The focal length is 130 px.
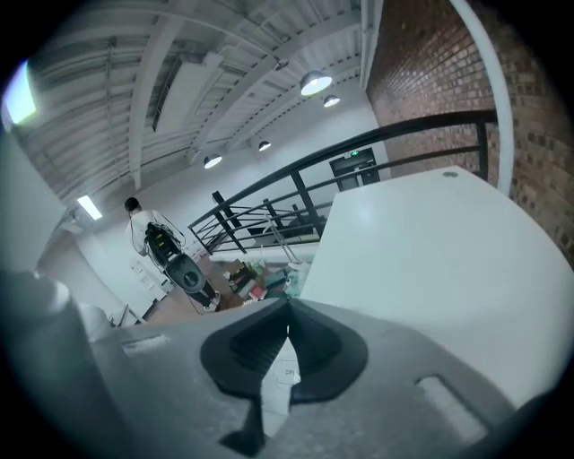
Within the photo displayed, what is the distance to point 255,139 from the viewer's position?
19.476 feet

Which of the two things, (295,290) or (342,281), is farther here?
(295,290)

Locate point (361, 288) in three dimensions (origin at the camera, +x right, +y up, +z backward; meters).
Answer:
(0.135, -0.107, -0.224)

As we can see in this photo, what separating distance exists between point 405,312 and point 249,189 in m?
1.393

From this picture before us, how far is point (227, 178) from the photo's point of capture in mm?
4824

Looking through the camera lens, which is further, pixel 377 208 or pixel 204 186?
pixel 204 186

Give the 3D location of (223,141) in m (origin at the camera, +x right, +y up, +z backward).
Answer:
(-2.513, 3.458, -4.448)

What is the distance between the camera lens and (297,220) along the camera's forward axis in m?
6.546

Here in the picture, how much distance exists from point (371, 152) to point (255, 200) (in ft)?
17.709

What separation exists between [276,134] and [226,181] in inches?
126.27

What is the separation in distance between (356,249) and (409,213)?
198 millimetres

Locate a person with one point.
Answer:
(148, 229)

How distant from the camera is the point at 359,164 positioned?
5.139 meters

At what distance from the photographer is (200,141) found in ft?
9.758

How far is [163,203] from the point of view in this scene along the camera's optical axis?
121.64 inches

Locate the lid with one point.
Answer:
[282,376]

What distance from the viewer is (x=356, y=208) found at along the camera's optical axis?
1.536 feet

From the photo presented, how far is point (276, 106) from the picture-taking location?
3.461 m

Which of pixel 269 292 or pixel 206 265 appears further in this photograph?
pixel 206 265
